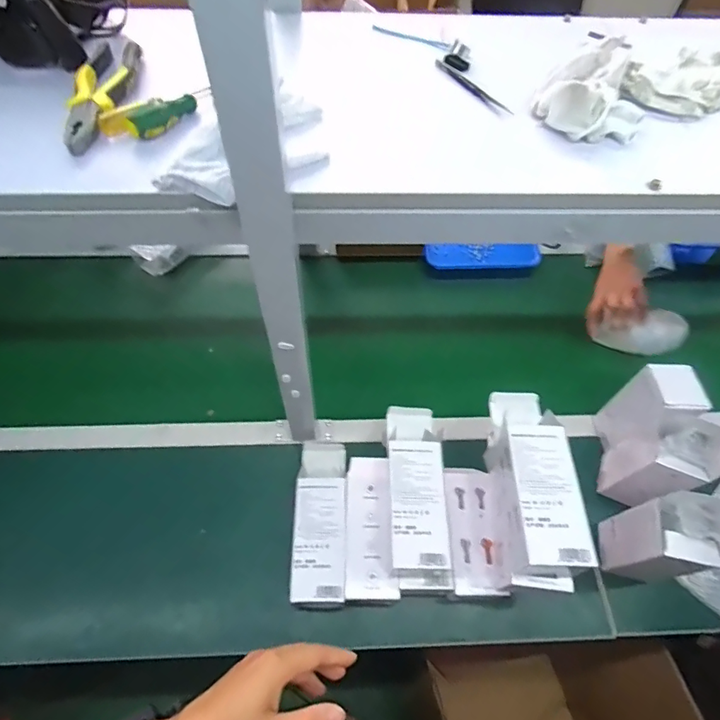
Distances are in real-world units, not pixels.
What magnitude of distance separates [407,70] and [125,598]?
0.874m

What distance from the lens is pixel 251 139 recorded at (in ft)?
1.036

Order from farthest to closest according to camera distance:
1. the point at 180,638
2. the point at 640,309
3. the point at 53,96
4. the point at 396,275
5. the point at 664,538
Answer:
the point at 396,275 → the point at 640,309 → the point at 180,638 → the point at 664,538 → the point at 53,96

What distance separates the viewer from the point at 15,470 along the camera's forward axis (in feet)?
2.458

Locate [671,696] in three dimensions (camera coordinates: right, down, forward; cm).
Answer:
(50.8, 54.9, 74.7)

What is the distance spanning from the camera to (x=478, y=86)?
52.2cm

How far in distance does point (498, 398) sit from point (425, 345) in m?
0.209

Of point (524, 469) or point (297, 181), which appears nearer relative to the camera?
point (297, 181)

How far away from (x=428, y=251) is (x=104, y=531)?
819 millimetres

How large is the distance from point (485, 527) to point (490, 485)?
0.196 feet

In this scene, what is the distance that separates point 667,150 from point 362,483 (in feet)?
1.772

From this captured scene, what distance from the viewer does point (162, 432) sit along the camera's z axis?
79.9 centimetres

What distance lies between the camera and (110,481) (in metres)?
0.782

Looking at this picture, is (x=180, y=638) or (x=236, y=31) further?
(x=180, y=638)

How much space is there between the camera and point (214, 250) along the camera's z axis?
37.61 inches

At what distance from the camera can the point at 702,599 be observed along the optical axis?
0.646 meters

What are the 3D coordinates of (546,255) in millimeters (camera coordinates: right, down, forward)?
(417, -234, 1020)

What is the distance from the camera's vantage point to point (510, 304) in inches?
42.38

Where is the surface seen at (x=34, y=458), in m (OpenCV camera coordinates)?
(-0.541, 0.163, 0.762)

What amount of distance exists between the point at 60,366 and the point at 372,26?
0.936 m

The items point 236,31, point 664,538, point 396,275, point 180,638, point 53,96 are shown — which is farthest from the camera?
point 396,275

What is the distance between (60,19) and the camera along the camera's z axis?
1.621ft
